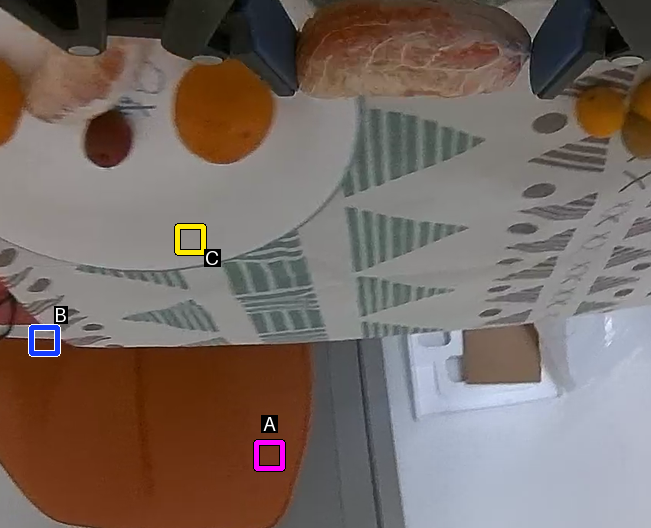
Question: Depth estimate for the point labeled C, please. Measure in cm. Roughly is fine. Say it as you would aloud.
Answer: Twenty-nine centimetres.

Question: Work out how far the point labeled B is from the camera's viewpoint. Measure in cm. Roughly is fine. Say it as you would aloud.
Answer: Seventy centimetres.

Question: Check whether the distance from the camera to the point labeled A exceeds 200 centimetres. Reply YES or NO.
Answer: NO.

